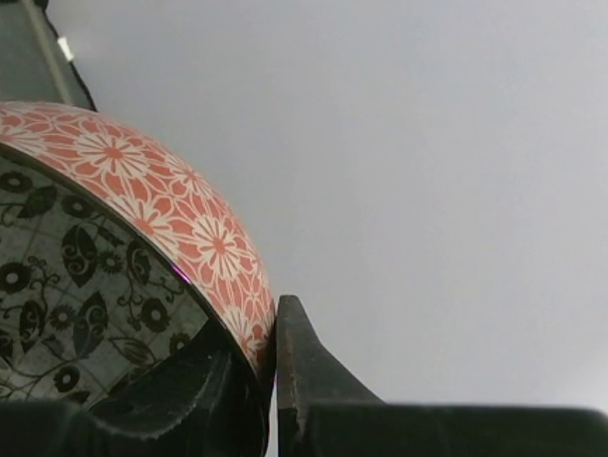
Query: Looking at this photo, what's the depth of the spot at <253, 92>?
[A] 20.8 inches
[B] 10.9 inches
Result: A
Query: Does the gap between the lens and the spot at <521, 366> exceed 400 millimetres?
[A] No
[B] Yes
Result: B
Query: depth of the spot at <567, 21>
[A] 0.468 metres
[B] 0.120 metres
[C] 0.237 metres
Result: A
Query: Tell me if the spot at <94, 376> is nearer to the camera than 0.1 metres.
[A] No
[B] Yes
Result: A
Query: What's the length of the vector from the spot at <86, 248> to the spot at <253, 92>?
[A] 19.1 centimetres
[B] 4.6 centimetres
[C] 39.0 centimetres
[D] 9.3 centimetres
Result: C
